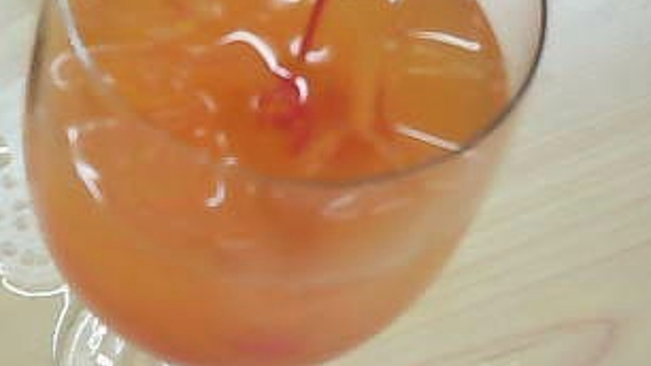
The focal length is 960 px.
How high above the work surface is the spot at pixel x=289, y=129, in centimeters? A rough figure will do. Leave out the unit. 18
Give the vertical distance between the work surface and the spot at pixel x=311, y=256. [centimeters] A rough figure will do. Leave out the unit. 18
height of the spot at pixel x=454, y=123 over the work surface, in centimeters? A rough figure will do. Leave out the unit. 18
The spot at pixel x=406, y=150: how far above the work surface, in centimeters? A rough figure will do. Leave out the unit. 18
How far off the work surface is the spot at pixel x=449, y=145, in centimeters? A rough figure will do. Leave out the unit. 18
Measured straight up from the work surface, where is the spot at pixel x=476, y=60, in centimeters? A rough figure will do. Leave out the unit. 18
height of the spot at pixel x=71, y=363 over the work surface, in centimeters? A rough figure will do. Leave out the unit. 0
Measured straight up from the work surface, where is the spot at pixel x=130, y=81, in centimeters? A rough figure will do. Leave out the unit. 18
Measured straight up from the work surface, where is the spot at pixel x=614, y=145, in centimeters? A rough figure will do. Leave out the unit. 0
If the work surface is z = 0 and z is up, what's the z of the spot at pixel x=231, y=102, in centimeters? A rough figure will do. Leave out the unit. 18
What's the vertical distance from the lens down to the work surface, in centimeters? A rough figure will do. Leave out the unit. 30
